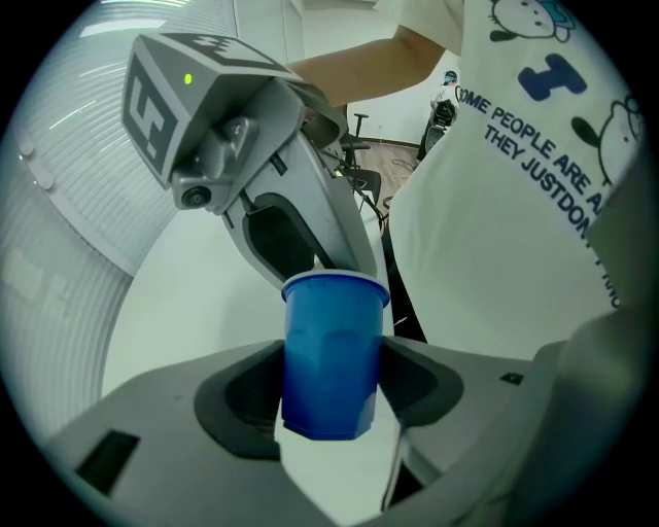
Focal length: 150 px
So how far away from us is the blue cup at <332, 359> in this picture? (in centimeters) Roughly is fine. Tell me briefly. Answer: The camera sees the blue cup at <332, 359> at a depth of 8 centimeters.
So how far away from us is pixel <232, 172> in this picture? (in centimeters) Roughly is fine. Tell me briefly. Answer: The camera sees pixel <232, 172> at a depth of 7 centimeters.
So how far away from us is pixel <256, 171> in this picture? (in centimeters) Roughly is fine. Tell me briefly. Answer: The camera sees pixel <256, 171> at a depth of 7 centimeters.
